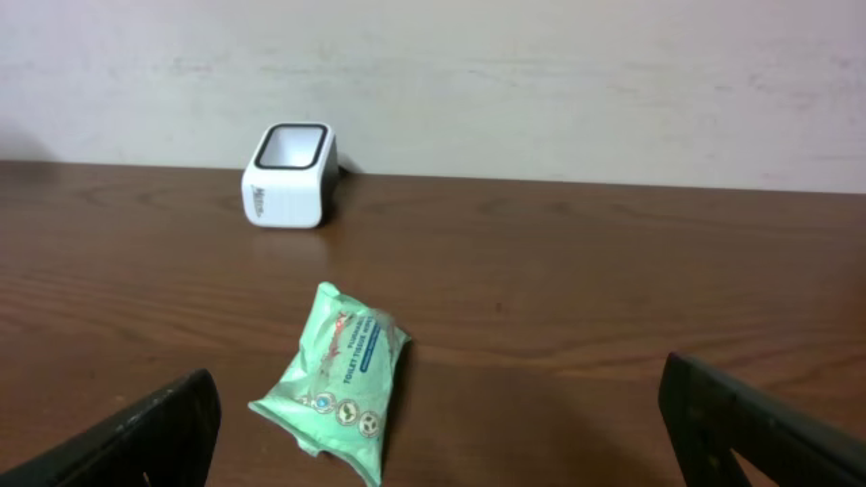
Suppose the scanner gets bumped leftward in the photo. Does that move it toward the centre?
no

Does the scanner fall short of being as close to the camera as the packet seen at (332, 379)?
yes

Would it be wrong to say the scanner is in the right half of the picture?
yes

In a coordinate system for this image where y increases upward, would the scanner get a lower y value than the packet seen at (332, 379)?
no

If depth keying removed only the more distant of the packet seen at (332, 379) and the scanner, would the scanner disappear from the picture?
yes

With y measured upward from the image's bottom edge, which of the packet seen at (332, 379) or the scanner comes first when sorting by y ascending?
the packet

